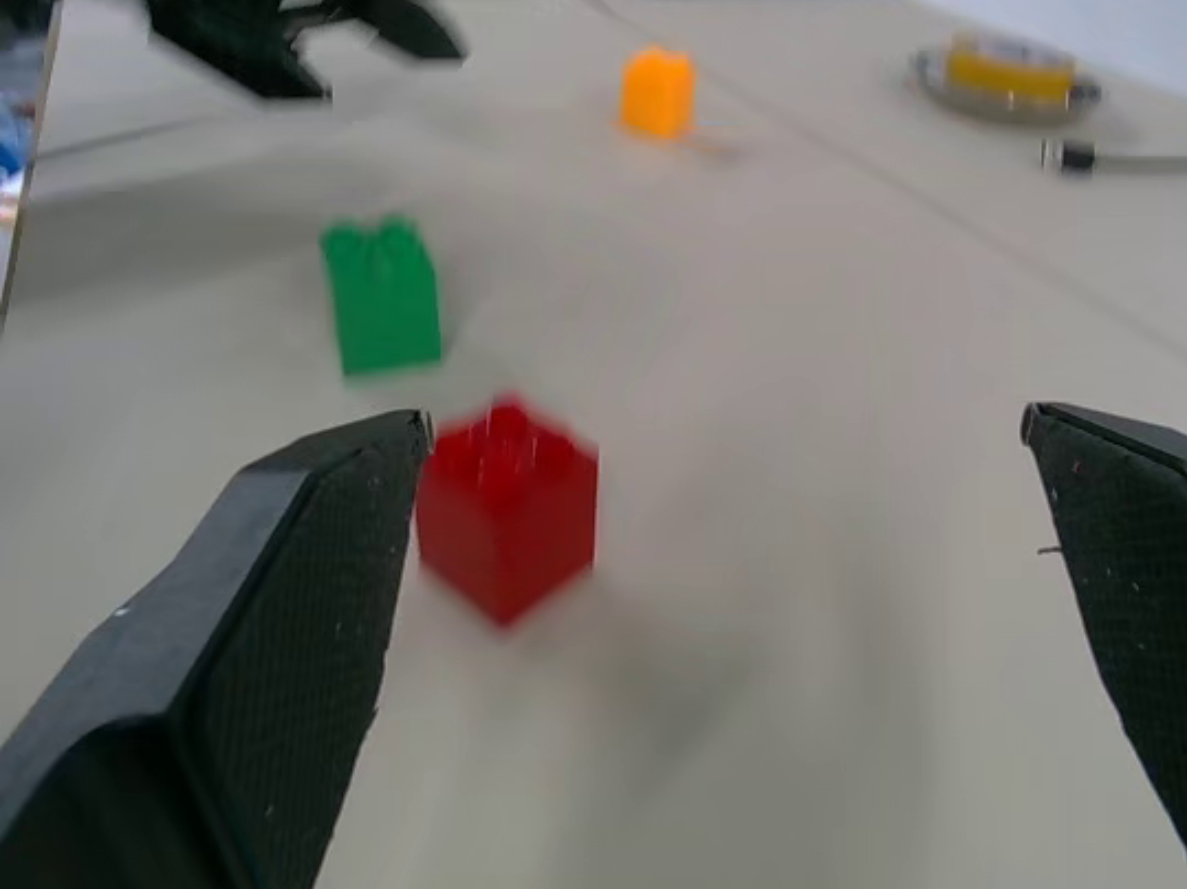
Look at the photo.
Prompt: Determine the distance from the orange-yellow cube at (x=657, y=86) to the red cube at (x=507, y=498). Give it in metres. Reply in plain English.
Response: From the orange-yellow cube at (x=657, y=86) to the red cube at (x=507, y=498) it is 0.357 m.

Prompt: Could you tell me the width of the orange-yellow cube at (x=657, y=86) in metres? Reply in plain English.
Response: The true width of the orange-yellow cube at (x=657, y=86) is 0.041 m.

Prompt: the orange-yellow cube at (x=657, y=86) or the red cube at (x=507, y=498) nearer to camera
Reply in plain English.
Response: Out of the orange-yellow cube at (x=657, y=86) and the red cube at (x=507, y=498), closest to the camera is the red cube.

